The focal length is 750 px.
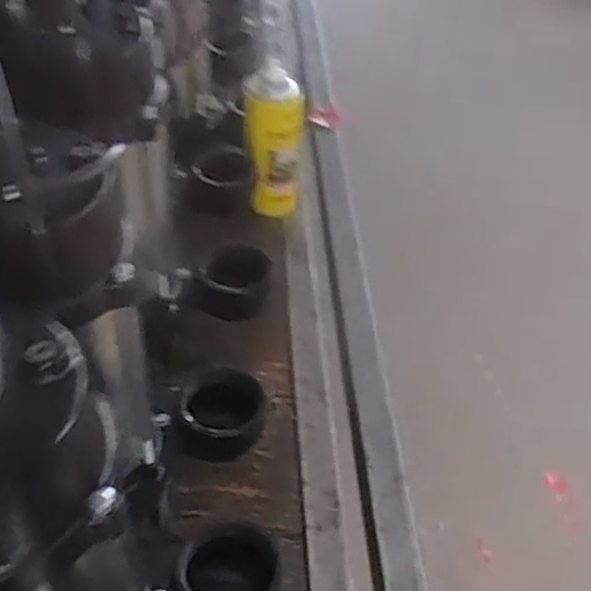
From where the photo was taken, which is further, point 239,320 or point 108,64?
point 239,320

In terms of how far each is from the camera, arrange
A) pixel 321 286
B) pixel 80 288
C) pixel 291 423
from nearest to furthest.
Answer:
1. pixel 80 288
2. pixel 291 423
3. pixel 321 286

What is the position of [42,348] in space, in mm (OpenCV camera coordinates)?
(-106, 22, 314)

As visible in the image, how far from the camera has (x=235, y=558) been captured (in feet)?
1.777

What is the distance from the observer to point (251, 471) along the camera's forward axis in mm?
689

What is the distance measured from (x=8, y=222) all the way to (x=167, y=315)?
329mm

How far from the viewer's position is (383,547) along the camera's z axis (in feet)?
2.068

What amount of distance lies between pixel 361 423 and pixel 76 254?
395 mm

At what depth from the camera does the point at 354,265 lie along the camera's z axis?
0.910m

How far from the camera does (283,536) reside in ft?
2.076

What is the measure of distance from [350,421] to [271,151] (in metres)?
0.369

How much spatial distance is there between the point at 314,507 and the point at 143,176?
0.320 m

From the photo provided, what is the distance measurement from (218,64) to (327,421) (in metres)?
0.625

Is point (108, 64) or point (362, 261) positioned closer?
point (108, 64)

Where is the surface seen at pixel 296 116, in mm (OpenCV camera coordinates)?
(2, -208, 904)

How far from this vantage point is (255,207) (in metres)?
0.950

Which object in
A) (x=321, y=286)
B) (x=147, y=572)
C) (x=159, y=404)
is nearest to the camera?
(x=147, y=572)

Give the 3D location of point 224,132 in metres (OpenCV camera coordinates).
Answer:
(-0.087, -0.198, 0.940)

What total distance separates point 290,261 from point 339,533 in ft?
1.205

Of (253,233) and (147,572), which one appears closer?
(147,572)

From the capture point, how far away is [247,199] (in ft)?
3.075

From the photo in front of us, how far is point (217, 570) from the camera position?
21.32 inches

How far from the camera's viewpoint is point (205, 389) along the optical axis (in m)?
0.653
